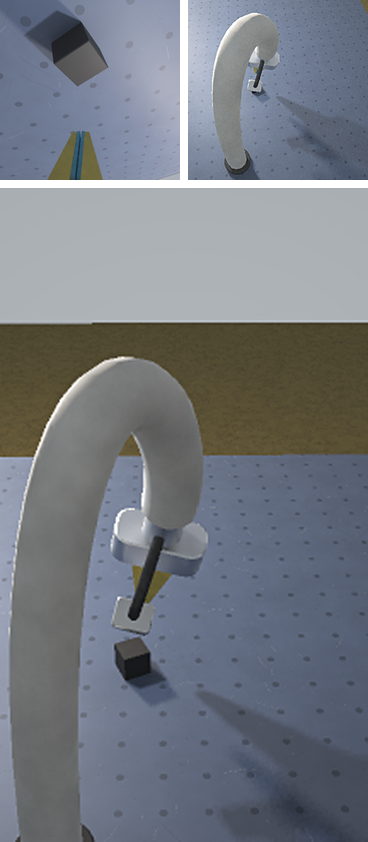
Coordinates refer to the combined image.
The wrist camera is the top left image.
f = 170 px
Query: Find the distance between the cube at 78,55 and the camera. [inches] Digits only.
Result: 6.2
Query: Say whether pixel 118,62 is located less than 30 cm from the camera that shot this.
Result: Yes.
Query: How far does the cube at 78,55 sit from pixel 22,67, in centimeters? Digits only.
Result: 7.8
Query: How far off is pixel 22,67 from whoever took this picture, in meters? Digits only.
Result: 0.198
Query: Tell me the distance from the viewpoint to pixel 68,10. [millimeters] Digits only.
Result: 165
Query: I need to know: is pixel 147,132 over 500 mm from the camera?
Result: No.
